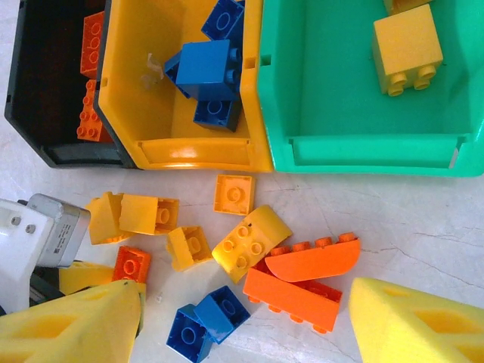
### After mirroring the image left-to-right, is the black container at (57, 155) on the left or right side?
Right

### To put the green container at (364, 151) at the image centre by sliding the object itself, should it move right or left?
Left

